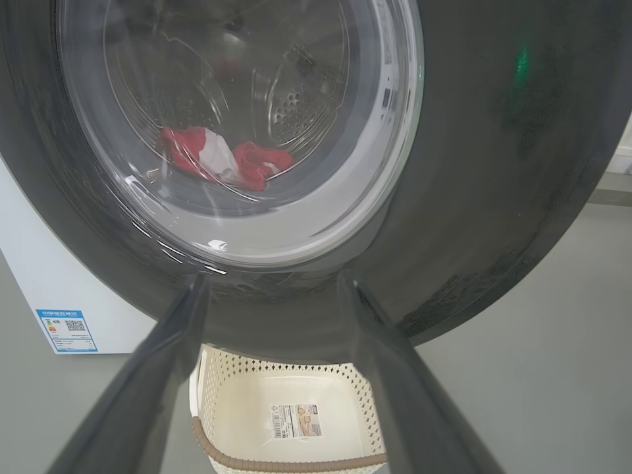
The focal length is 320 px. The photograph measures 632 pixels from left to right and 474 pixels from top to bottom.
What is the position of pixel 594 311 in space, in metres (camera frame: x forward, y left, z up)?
(0.958, -0.772, -0.209)

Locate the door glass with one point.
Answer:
(241, 126)

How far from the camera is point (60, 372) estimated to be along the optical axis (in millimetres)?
499

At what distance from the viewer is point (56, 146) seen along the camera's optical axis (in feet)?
0.993

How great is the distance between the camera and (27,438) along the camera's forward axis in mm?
405

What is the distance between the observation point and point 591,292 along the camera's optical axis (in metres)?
1.040

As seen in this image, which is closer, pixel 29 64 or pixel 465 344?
pixel 29 64

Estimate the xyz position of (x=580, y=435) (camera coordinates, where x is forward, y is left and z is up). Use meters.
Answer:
(0.621, -0.495, -0.371)

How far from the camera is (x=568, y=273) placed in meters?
1.106

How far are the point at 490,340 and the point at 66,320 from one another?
34.38 inches

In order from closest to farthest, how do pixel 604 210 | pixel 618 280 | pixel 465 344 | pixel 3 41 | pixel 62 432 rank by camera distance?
pixel 3 41 < pixel 62 432 < pixel 465 344 < pixel 618 280 < pixel 604 210

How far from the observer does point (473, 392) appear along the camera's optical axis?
0.653 metres

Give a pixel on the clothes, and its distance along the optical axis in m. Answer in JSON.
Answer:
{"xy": [224, 157], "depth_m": 0.445}

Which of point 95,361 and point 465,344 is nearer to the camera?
point 95,361

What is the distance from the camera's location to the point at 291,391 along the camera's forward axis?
0.567 m

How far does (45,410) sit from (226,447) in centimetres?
30.2

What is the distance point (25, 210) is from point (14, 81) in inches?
6.55

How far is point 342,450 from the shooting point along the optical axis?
1.642 ft

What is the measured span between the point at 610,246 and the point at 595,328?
0.623 metres
